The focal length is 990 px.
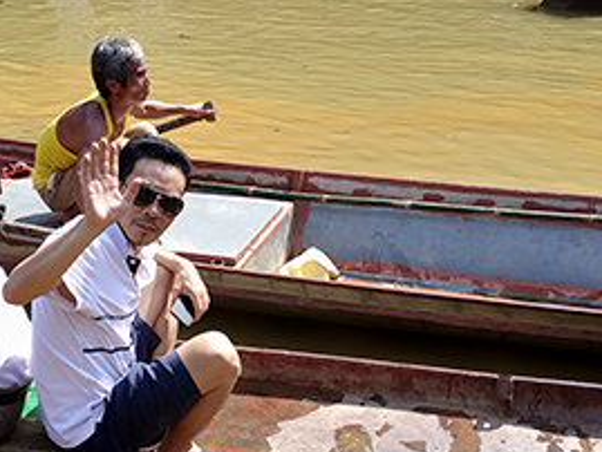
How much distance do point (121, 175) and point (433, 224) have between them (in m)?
3.10

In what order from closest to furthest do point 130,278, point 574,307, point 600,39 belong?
point 130,278, point 574,307, point 600,39

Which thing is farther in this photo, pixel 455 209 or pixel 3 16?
pixel 3 16

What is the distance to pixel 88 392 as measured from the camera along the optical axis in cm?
341

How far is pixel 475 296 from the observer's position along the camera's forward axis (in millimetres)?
5234

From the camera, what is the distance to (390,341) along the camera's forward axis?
571 cm

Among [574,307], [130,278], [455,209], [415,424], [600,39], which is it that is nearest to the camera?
[130,278]

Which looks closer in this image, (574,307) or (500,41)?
(574,307)

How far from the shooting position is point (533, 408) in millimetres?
4374

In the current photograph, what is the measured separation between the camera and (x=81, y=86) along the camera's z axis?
1106 centimetres

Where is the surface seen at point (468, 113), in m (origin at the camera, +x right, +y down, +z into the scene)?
(1.63, -1.11, 10.06)

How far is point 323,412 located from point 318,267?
150cm

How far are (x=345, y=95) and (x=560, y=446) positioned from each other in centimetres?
699

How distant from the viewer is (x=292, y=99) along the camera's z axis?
10.6 metres

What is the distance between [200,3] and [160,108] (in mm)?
10324

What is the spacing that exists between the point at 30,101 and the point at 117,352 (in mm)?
7587

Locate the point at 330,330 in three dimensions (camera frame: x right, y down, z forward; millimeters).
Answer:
(162, 609, 5819)

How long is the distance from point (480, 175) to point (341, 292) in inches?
125

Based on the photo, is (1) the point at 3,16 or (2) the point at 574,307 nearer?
(2) the point at 574,307

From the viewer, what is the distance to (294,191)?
658cm

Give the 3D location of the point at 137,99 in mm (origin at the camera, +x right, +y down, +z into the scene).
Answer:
(-868, -670, 5191)

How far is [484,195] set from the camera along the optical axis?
621 centimetres

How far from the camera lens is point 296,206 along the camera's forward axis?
6.34m
